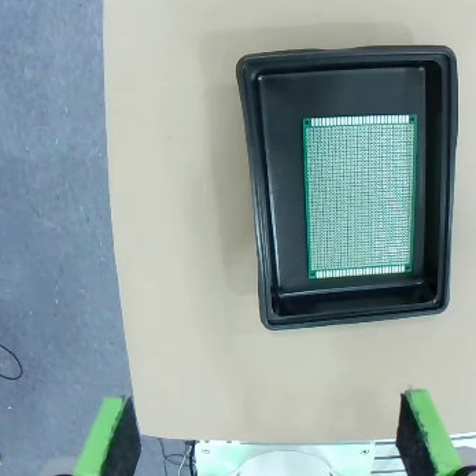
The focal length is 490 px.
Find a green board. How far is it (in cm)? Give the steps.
Position in the image: (360, 157)
Edge pixels: (306, 198), (415, 194)
Apparent span = √((415 − 306)² + (198 − 194)²) = 109 px
Real span ≈ 8.0 cm
Distance = focal length × real span / apparent span = 490 × 8.0 / 109 = 36.0 cm
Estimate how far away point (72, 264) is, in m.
1.356
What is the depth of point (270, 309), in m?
0.349
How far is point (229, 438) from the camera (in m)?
0.441
